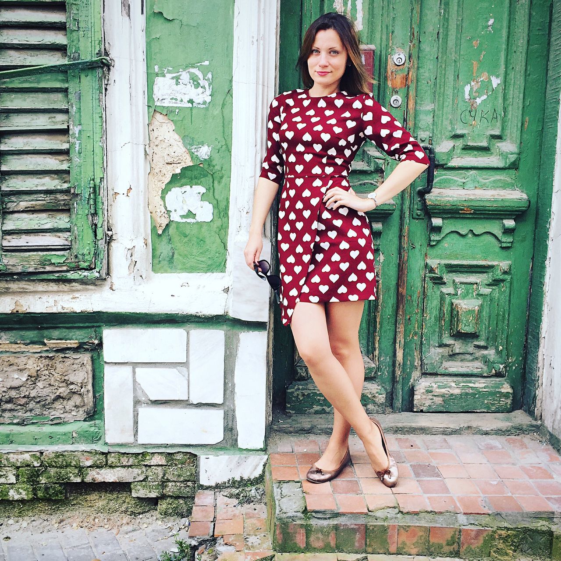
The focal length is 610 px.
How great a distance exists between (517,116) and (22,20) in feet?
7.82

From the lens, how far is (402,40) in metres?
3.05

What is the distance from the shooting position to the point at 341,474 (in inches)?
109

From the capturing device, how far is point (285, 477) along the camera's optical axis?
2.72 m

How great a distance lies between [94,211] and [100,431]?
3.44ft

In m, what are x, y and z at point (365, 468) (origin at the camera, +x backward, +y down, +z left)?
(-2.82, 0.86, -0.39)

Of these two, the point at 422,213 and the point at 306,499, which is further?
the point at 422,213

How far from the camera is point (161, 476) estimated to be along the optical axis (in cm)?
295

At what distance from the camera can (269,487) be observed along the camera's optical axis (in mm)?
2764

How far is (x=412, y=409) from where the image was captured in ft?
10.9

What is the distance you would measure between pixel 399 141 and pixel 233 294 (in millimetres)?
994

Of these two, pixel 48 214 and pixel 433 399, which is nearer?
pixel 48 214

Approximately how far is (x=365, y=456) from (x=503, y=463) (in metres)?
0.64

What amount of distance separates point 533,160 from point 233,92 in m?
1.58

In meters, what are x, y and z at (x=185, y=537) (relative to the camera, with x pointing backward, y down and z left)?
(-2.84, 1.19, 0.44)

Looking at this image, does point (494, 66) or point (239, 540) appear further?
point (494, 66)

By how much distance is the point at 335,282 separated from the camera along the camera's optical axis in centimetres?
249

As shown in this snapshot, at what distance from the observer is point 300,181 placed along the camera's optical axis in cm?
255

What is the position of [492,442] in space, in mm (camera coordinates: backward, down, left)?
(-3100, 816, -1071)

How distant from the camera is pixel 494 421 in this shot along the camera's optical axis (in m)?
3.22

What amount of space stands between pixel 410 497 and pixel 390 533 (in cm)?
20
